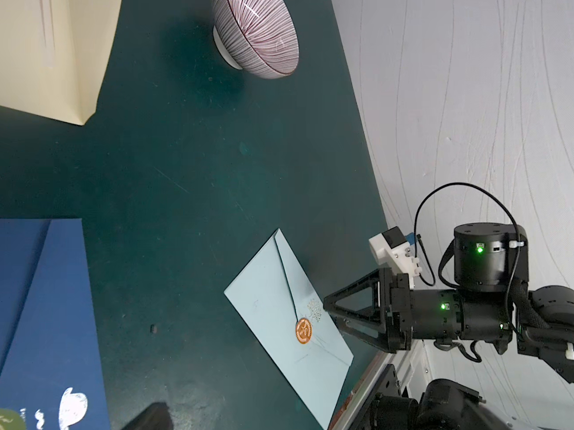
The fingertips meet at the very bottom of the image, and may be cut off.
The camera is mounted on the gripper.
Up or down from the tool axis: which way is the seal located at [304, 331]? down
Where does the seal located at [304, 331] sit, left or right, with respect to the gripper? left
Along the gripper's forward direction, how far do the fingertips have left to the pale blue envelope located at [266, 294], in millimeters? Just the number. 212
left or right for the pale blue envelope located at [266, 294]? left
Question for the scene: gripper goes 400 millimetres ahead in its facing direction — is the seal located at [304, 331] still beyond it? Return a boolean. False
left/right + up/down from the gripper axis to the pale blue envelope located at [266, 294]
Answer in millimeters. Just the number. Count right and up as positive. (-57, -100)
